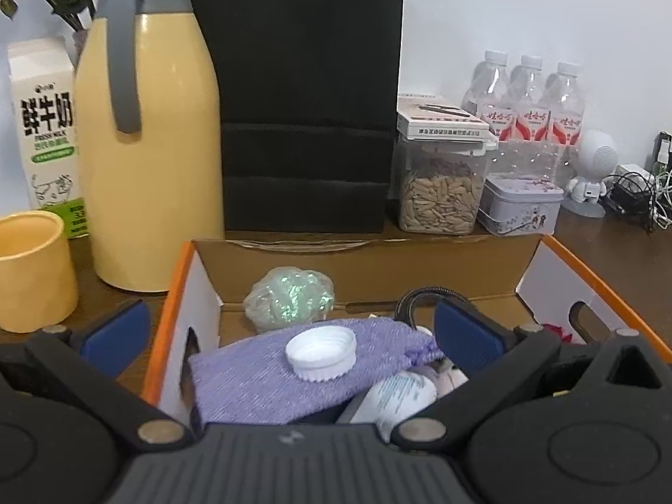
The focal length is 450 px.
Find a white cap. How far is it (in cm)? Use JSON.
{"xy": [321, 353], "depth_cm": 23.8}
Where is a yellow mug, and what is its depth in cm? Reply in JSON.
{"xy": [21, 271], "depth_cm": 30.6}
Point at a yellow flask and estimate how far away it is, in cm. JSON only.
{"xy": [153, 151], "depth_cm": 35.1}
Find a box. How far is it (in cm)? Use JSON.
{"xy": [189, 301], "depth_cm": 29.8}
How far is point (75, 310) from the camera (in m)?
0.361
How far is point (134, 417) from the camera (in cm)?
6.2
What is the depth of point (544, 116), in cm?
55.5
